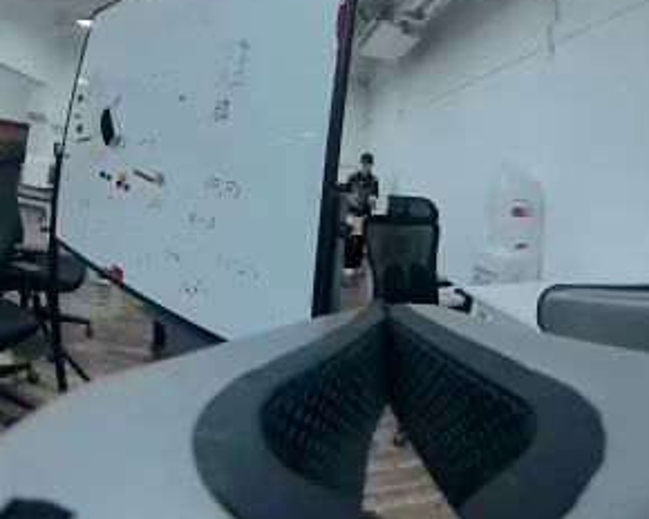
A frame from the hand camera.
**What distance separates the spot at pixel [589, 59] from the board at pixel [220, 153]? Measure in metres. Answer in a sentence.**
In the real scene, the spot at pixel [589, 59] and the board at pixel [220, 153] are separated by 1.98 m, point to point.

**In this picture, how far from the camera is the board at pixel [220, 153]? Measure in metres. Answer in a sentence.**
The camera sees the board at pixel [220, 153] at a depth of 0.64 m.

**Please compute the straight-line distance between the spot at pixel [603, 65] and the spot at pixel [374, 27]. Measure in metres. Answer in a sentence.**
Measured in 3D, the distance from the spot at pixel [603, 65] to the spot at pixel [374, 27] is 2.40 m.

